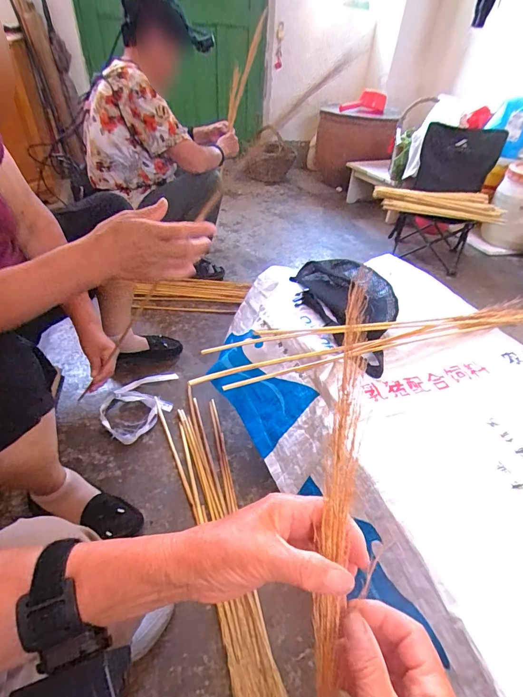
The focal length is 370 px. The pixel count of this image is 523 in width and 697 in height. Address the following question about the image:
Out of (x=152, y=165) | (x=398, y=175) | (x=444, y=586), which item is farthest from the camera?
(x=398, y=175)

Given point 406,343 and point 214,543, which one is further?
point 406,343

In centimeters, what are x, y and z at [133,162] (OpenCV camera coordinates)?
(-43.2, -62.6, 124.1)

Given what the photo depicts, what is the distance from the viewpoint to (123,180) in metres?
1.263

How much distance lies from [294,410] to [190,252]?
35.6 centimetres

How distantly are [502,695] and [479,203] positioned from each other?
146.3 cm

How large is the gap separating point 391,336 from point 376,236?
1129 mm

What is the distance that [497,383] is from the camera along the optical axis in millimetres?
662

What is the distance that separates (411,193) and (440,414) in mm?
1095

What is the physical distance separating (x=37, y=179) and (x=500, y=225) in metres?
1.992

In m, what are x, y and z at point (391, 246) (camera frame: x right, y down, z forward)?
(0.576, -0.452, 1.632)

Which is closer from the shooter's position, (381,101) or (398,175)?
(398,175)

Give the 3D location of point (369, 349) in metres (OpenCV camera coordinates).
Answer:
(0.203, 0.002, 0.692)

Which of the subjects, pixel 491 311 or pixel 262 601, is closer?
pixel 262 601

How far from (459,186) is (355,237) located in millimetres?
459

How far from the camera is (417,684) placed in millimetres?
207

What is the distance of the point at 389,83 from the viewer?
1.843 metres

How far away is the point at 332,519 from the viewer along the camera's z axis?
0.255 meters

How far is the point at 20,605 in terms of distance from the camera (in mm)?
240

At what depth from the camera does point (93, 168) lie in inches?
48.73

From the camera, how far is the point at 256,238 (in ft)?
5.707

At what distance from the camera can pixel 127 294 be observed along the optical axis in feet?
3.111

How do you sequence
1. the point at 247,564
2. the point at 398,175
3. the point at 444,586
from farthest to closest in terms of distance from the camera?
the point at 398,175 → the point at 444,586 → the point at 247,564
